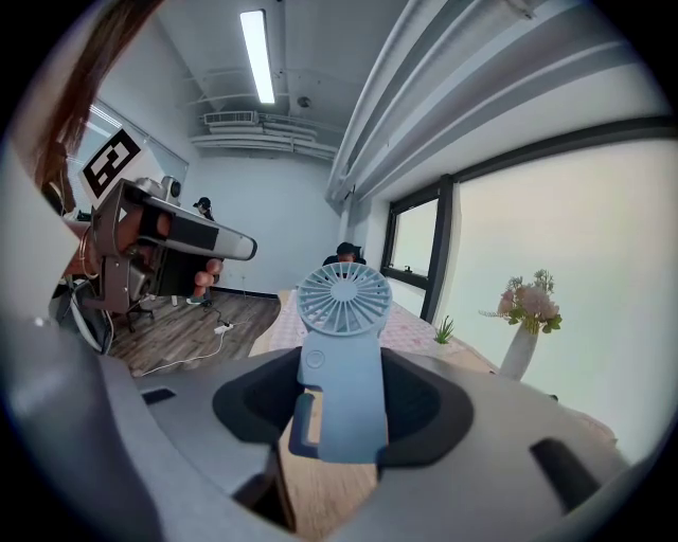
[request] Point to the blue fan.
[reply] (337, 348)
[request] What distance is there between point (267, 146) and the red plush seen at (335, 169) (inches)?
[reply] No red plush in view, so I can't say.
